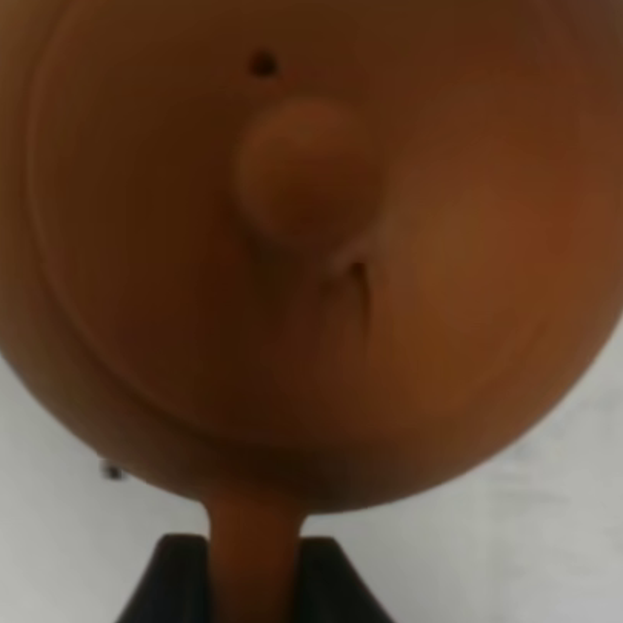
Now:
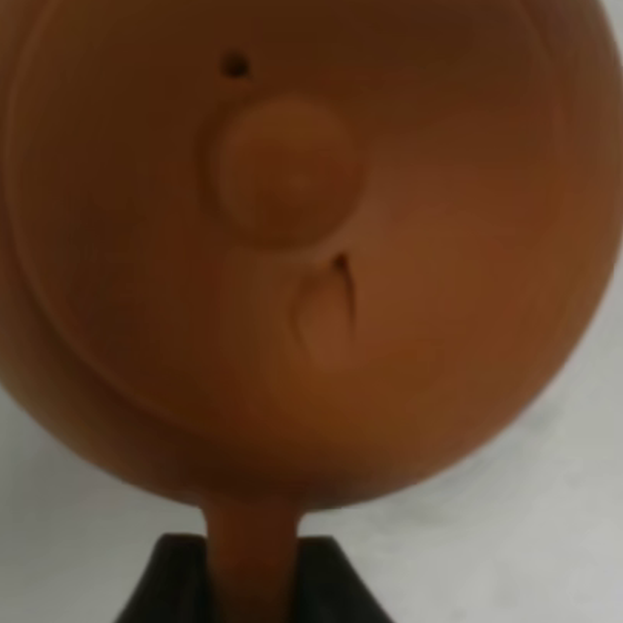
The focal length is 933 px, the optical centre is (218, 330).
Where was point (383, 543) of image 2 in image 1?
[574, 545]
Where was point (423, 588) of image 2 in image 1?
[618, 571]
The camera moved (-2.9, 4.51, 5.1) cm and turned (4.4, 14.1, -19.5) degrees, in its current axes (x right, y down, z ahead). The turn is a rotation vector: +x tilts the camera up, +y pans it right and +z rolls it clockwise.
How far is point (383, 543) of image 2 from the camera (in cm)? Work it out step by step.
Same point in image 1: (574, 545)
Lens distortion: small
With the camera's turn undone = (574, 545) rotated by (-4.4, -14.1, 19.5) degrees = (239, 675)
Shift in x = 239 - 383 = -144 px
Pixels from centre = 239 - 218 = 21 px
Depth = (focal length × move right - pixels from centre × move ahead) / shift = (933 × (-2.9) - 21 × 5.1) / (-144) = (-2705.7 - 107.1) / (-144) = -2812.8 / (-144) = 19.5 cm
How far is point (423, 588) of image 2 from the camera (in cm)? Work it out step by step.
Same point in image 1: (618, 571)
Lens distortion: small
With the camera's turn undone = (618, 571) rotated by (-4.4, -14.1, 19.5) degrees = (269, 710)
Shift in x = 269 - 423 = -154 px
Pixels from centre = 269 - 218 = 51 px
Depth = (focal length × move right - pixels from centre × move ahead) / shift = (933 × (-2.9) - 51 × 5.1) / (-154) = (-2705.7 - 260.1) / (-154) = -2965.8 / (-154) = 19.3 cm
